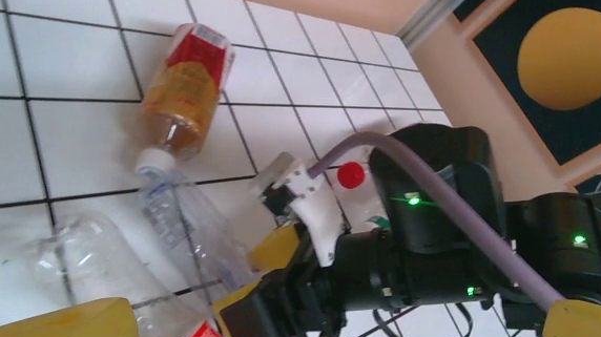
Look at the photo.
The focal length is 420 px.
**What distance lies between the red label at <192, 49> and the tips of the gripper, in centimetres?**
38.3 cm

